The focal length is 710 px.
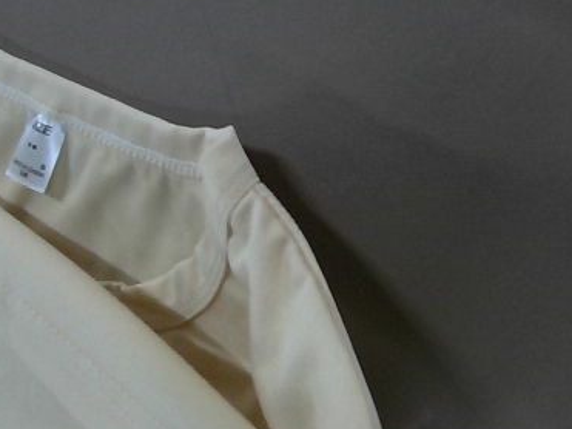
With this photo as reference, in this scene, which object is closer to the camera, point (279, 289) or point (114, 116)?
point (279, 289)

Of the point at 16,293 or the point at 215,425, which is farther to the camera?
the point at 16,293

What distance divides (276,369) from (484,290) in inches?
2.71

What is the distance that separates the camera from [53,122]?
0.250m

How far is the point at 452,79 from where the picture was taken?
0.666 feet

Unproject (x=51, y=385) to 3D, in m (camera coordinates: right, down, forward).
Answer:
(-0.071, 0.051, 0.219)

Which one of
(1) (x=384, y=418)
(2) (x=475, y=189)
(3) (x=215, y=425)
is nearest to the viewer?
(3) (x=215, y=425)

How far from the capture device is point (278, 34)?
0.220 meters

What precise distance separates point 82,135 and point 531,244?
151 millimetres

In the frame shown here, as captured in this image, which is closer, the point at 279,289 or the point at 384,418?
the point at 279,289

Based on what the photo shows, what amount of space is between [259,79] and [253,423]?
0.104 m

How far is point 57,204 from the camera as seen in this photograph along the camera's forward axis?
253 mm

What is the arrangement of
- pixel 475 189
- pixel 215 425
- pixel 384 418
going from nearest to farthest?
1. pixel 215 425
2. pixel 475 189
3. pixel 384 418

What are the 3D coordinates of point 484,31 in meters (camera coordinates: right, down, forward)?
(0.056, -0.051, 0.198)

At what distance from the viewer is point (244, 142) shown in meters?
0.229

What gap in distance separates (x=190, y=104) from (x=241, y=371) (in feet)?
0.288

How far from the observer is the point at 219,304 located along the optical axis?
21.1cm

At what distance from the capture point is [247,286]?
0.201 m

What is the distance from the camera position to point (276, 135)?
0.225 meters

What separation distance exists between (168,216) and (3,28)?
97 mm

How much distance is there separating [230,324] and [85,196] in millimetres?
75

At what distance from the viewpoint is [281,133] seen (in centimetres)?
22.5

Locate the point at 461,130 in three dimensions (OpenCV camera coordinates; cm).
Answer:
(5.1, -2.4, 20.4)
